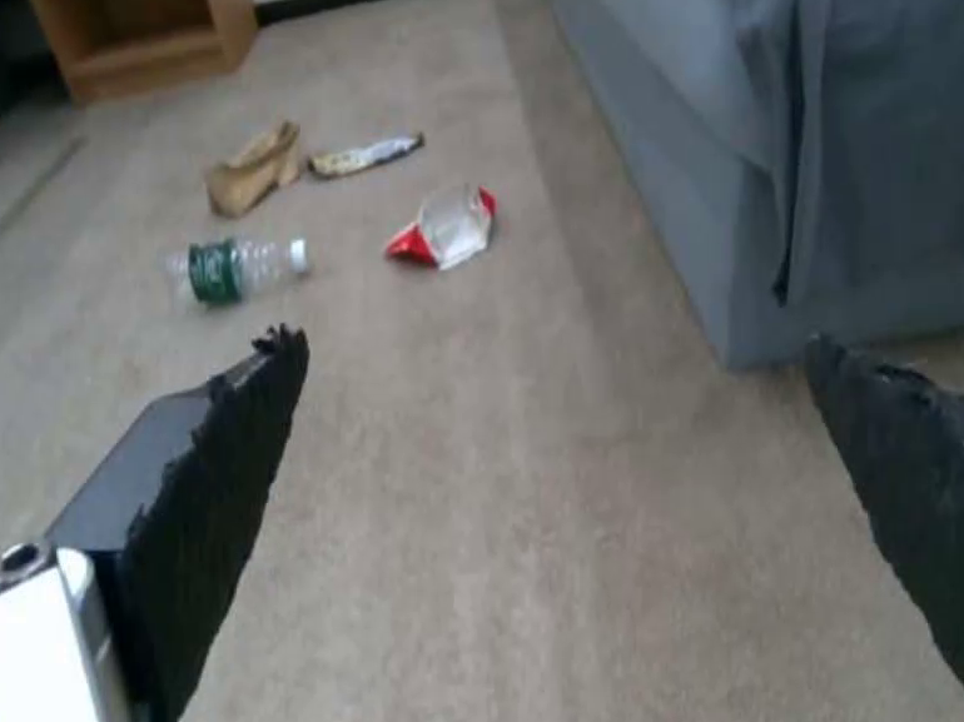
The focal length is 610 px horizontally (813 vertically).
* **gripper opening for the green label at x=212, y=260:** 57 mm
